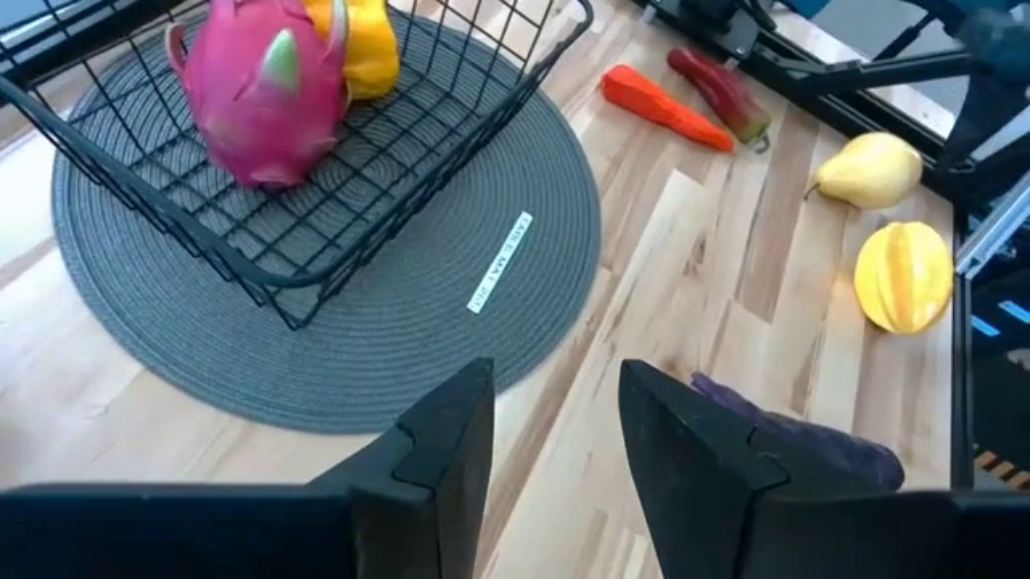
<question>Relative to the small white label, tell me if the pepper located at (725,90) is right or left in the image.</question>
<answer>right</answer>
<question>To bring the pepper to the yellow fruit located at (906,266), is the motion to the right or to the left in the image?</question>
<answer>right</answer>
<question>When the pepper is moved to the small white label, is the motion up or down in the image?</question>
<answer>down</answer>
